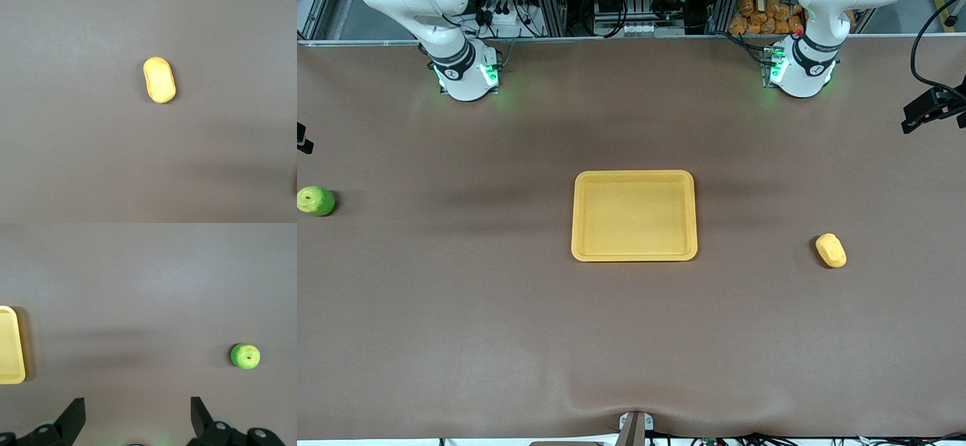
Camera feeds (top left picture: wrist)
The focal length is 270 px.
So how long's the potato near column 160, row 80?
Roughly 9.3 centimetres
Please work out how wide the potato near column 160, row 80 is.
Roughly 6.0 centimetres
Along the viewing direction, how far away is the potato near column 160, row 80?
Roughly 52.4 centimetres
